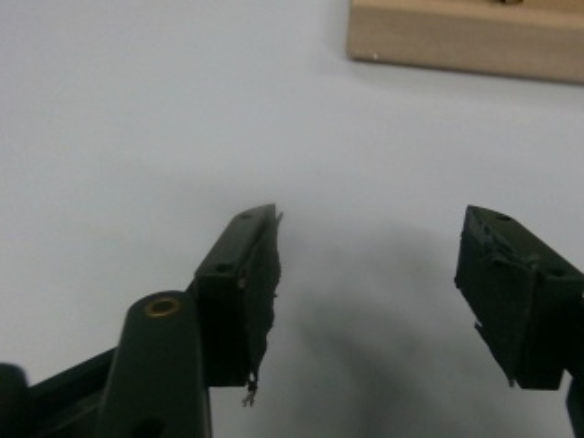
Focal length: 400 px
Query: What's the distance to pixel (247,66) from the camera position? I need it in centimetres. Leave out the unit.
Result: 18.1
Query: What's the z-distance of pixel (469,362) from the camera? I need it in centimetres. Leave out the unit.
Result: 11.3
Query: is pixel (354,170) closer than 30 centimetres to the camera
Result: Yes.
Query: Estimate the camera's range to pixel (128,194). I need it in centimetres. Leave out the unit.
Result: 14.6
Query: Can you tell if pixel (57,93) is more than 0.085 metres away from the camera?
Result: Yes.
